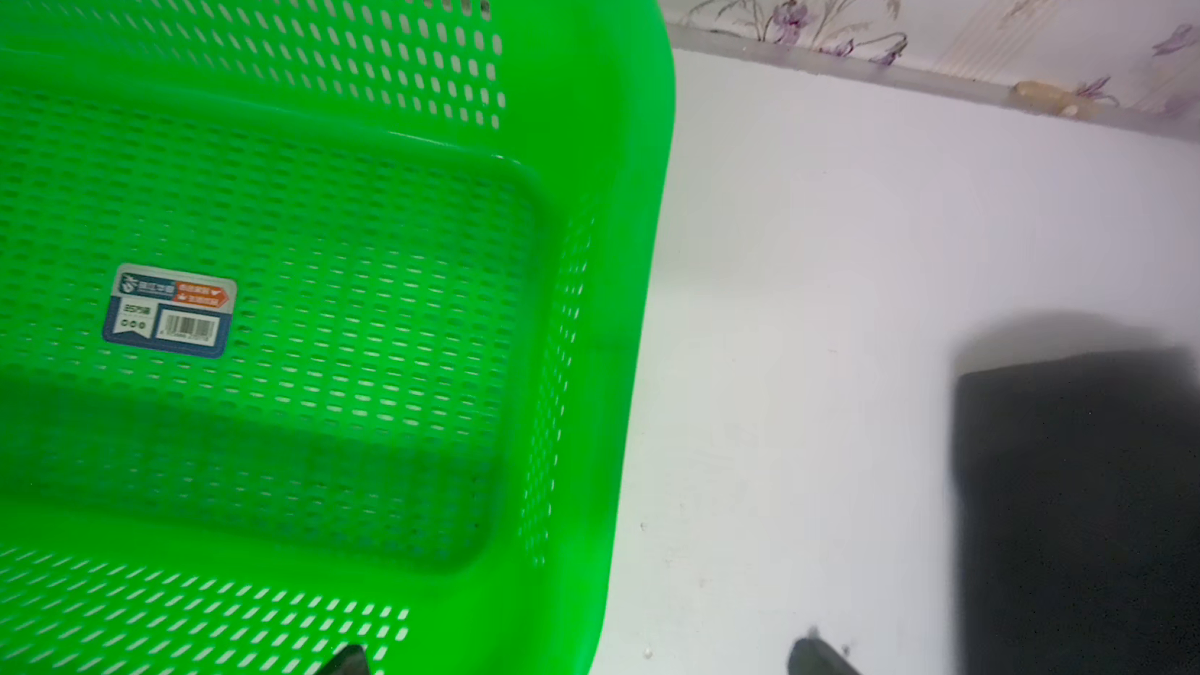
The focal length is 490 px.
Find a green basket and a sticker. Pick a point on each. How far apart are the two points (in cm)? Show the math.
Green basket: at (381, 139), depth ≈ 23.2 cm
Sticker: at (169, 309), depth ≈ 22.2 cm
Offset in the image plane ≈ 12.0 cm
Depth offset = 23.2 − 22.2 = 1.0 cm
Straight-line distance = √(offset in the image plane² + depth offset²) = √(12.0² + 1.0²) = 12.0 cm
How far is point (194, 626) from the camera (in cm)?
16.8
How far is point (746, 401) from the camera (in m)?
0.24
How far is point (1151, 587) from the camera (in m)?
0.23
